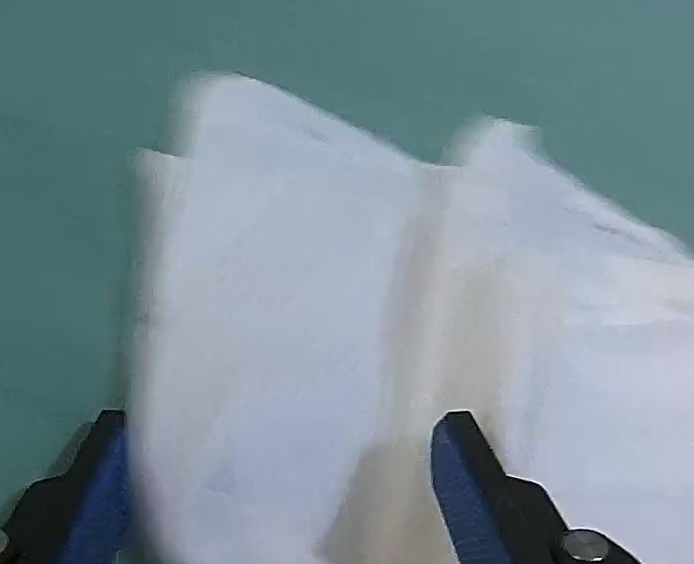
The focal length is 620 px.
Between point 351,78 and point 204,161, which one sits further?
point 351,78

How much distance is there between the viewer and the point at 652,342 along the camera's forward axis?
0.642 feet

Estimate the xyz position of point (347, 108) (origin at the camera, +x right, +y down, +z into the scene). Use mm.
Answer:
(1, -47, 167)

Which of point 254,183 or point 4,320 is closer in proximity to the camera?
point 4,320

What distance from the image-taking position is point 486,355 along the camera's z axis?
154mm

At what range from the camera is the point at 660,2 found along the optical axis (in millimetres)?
466

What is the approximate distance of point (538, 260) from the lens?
18.1 centimetres

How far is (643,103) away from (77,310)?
320mm

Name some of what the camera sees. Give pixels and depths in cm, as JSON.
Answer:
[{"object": "white garment", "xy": [396, 307], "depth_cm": 14.7}]

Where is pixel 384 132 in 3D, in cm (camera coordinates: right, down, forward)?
(1.1, -4.2, 17.1)

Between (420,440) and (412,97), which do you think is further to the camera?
(412,97)

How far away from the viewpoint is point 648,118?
30.9cm

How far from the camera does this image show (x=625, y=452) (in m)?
0.174

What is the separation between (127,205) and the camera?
0.388 ft

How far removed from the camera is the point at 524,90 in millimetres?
231

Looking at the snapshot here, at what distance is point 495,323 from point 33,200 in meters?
0.115

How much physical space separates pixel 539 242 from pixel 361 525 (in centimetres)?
10.5

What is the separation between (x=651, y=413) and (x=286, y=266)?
133mm
